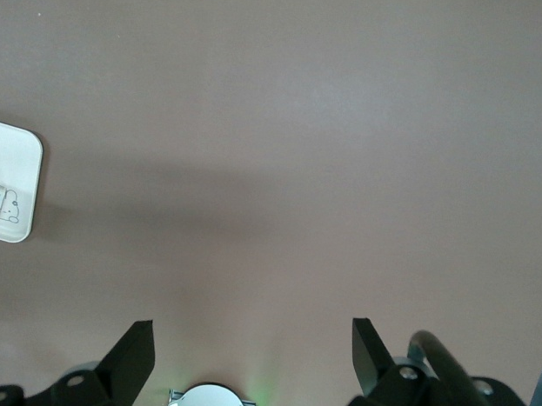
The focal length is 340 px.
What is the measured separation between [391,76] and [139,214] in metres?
0.521

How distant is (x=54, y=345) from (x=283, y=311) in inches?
19.36

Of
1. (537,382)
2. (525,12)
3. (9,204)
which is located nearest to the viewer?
(525,12)

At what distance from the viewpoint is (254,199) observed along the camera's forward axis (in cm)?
63.1

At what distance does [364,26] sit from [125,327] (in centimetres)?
73.4

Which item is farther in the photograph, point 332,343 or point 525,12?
point 332,343

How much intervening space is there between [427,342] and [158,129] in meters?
0.579

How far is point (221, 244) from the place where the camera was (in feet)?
2.140

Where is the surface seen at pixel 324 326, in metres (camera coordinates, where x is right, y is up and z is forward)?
(0.110, -0.252, 0.685)

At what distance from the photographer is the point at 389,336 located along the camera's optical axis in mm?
686

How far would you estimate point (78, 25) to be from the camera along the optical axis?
0.573 metres

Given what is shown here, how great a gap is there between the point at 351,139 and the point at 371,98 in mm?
78

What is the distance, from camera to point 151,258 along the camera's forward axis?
0.663 m

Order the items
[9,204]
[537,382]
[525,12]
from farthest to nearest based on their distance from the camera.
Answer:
[537,382] > [9,204] > [525,12]

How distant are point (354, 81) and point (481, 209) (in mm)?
338

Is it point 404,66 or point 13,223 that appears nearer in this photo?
point 404,66

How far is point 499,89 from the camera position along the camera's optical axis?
0.575m

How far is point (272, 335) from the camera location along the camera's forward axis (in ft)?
2.273

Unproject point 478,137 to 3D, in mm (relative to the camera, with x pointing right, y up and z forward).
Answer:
(373, 117, 594)

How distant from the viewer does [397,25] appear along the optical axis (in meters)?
0.558

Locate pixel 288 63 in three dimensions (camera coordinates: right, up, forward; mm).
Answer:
(30, 240, 577)

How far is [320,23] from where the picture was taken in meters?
0.561

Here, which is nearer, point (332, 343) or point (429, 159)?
point (429, 159)
